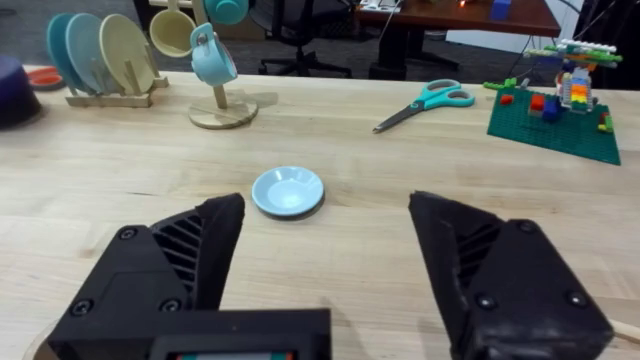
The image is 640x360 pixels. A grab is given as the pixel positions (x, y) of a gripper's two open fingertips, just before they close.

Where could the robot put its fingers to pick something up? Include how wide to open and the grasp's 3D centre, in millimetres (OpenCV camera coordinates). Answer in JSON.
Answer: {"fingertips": [[247, 199], [328, 192]], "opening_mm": 90, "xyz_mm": [-40, 24, 410]}

